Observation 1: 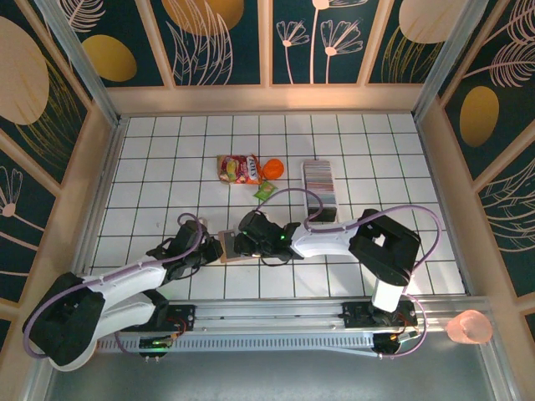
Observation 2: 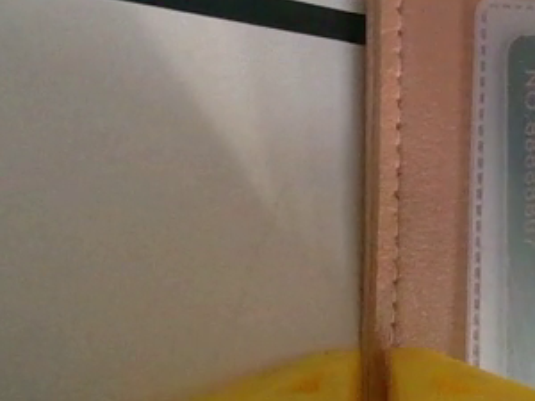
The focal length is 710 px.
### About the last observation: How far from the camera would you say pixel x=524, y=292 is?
4 inches

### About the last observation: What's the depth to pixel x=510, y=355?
4 inches

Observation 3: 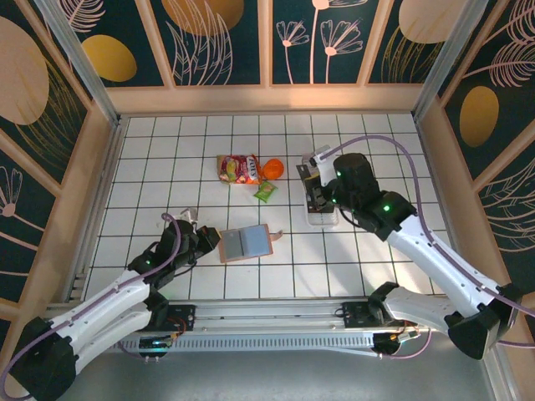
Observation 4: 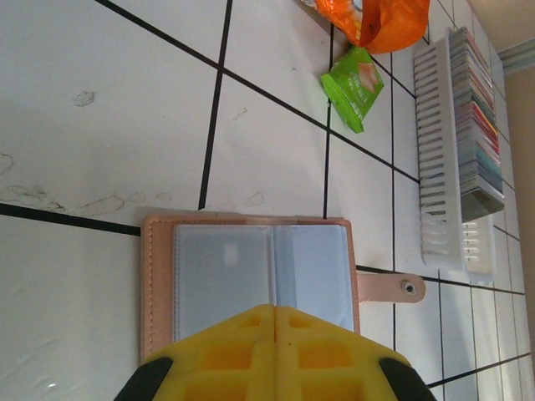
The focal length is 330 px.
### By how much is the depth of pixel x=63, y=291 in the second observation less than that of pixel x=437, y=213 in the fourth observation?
10 inches

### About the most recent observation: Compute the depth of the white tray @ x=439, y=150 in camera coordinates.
13 inches

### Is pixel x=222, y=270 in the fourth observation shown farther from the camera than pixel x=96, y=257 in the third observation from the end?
Yes

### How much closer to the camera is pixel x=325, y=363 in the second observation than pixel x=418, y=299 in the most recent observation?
6 inches

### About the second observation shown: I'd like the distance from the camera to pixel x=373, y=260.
4 inches

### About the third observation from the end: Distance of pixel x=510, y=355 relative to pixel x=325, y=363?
1 inch

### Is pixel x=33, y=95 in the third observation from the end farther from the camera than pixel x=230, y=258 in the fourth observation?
No

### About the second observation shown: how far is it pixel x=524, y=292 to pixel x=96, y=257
2 inches

